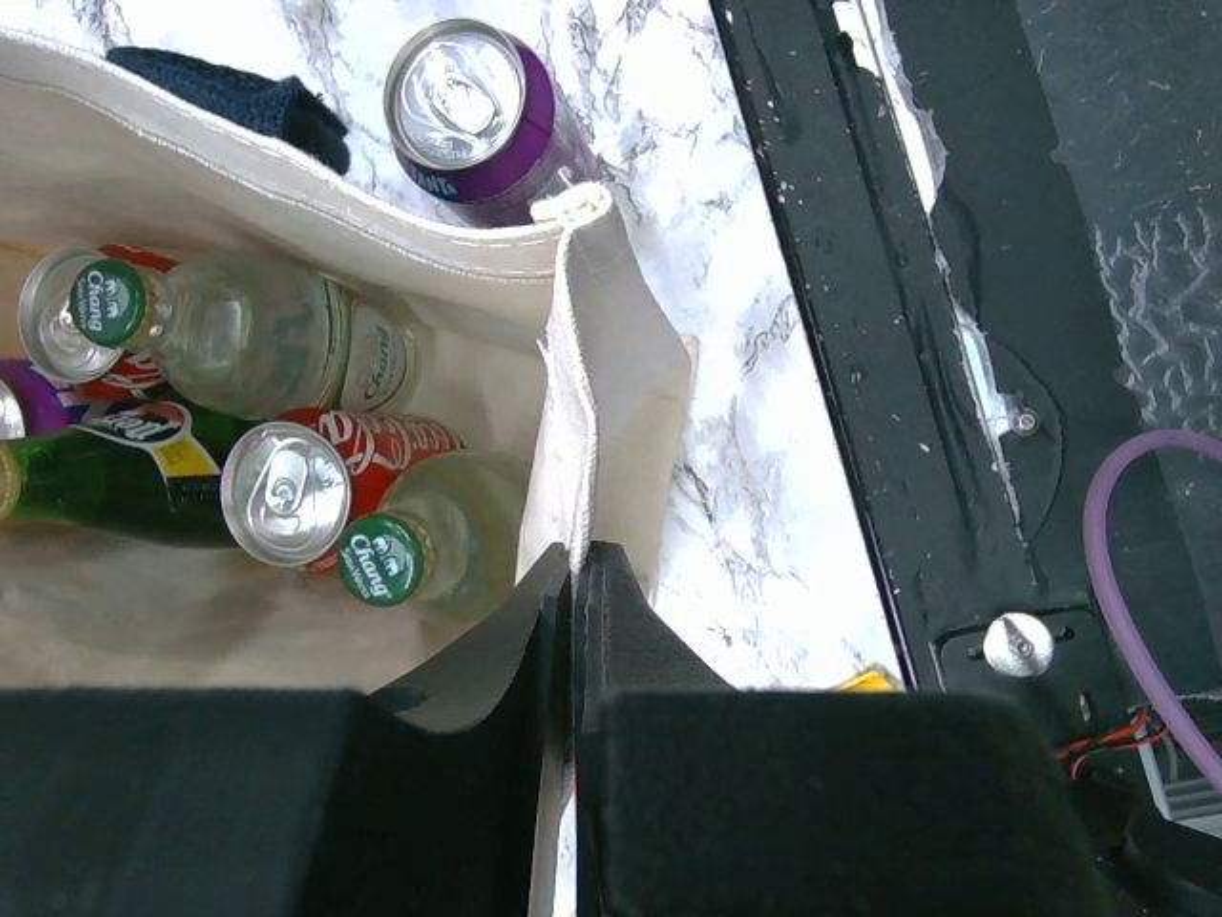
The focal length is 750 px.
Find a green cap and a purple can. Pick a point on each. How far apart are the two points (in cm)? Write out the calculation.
Green cap: pixel (107, 291), depth: about 22.8 cm
Purple can: pixel (485, 138), depth: about 26.5 cm
Difference in the image plane: about 12.7 cm
Depth difference = 26.5 - 22.8 = 3.7 cm
Distance = sqrt(difference in the image plane^2 + depth difference^2) = sqrt(12.7^2 + 3.7^2) = 13.2 cm
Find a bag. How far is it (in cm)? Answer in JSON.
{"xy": [73, 587], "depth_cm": 26.1}
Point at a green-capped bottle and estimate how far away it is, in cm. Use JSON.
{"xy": [434, 549], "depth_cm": 21.9}
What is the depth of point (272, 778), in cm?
3.1
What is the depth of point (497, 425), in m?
0.376
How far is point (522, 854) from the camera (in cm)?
6.5
